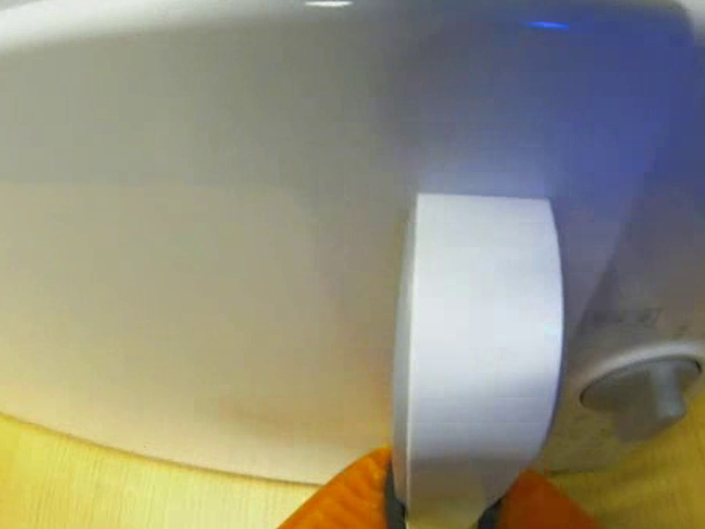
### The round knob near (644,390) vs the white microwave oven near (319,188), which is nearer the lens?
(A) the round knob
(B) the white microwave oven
(B) the white microwave oven

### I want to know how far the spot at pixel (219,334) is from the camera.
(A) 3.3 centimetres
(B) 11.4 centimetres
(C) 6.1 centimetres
(B) 11.4 centimetres

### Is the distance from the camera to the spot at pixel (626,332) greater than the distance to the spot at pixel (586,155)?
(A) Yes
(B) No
(A) Yes

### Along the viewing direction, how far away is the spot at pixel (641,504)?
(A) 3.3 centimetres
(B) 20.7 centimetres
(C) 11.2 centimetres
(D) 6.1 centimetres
(B) 20.7 centimetres

